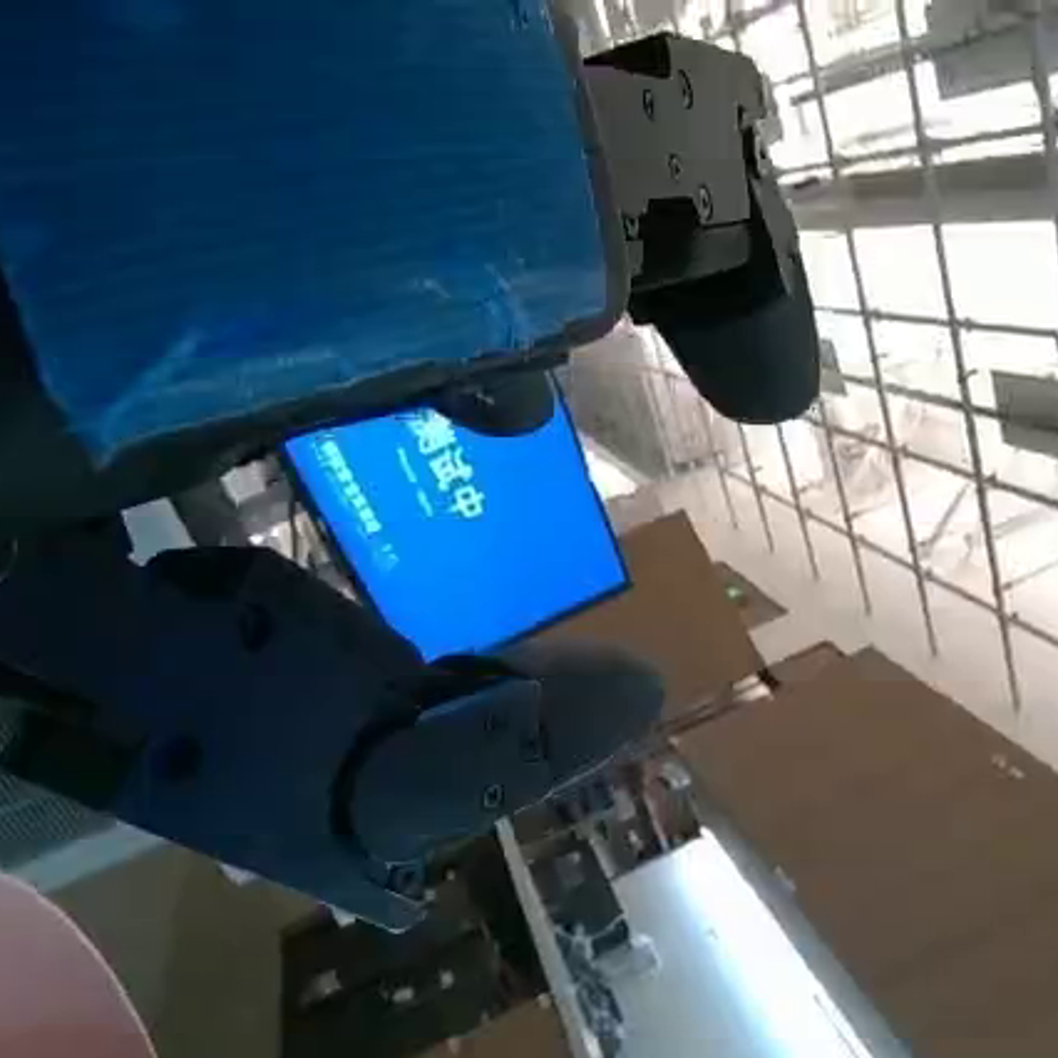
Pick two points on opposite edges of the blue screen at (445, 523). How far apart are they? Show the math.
True size ≈ 36.2 cm
Endpoints: (345, 560), (591, 471)
Size in pixels = √((591 - 345)² + (560 - 471)²) = 262 px
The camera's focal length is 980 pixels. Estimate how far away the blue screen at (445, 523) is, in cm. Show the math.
Distance = focal length × true size / size in pixels = 980 × 36.2 / 262 = 135.4 cm
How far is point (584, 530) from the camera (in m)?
1.43
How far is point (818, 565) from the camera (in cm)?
475.3
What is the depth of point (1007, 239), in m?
3.16
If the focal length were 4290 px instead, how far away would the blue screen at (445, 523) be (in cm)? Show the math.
Distance = focal length × true size / size in pixels = 4290 × 36.2 / 262 = 592.7 cm
